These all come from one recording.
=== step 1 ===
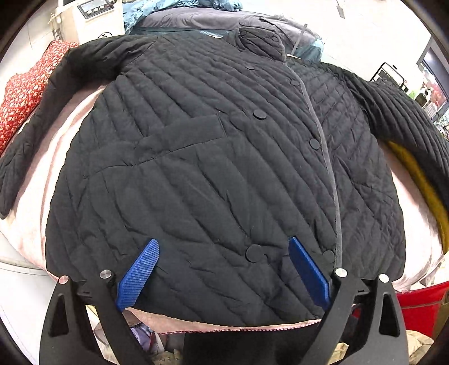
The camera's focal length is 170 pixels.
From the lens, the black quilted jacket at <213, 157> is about 6 in away.
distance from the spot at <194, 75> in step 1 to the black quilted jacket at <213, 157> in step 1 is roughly 6 in
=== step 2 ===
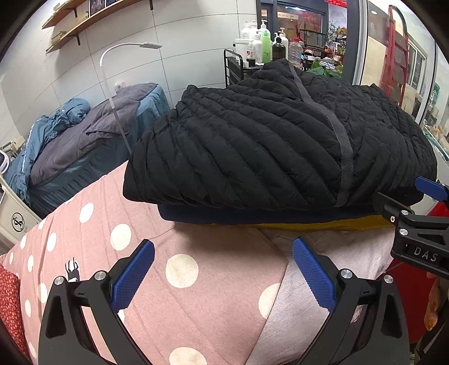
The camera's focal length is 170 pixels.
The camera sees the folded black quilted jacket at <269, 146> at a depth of 6 in.
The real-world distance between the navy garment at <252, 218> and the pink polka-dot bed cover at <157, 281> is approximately 9 in.
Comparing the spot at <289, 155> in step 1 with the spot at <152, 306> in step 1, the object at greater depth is the spot at <289, 155> in step 1.
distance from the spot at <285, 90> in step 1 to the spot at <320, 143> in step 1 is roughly 4 in
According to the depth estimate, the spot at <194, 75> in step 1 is 8 in from the camera.
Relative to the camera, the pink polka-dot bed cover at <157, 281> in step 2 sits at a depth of 11 in.
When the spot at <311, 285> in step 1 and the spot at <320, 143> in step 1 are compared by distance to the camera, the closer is the spot at <311, 285> in step 1.
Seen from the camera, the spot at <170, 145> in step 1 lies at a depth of 6 in.
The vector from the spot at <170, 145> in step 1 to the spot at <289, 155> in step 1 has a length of 4 in.
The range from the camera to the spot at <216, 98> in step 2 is 10 in.
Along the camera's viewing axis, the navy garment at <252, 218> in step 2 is 10 in out.
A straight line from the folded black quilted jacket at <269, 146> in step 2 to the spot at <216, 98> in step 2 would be 6 in long.
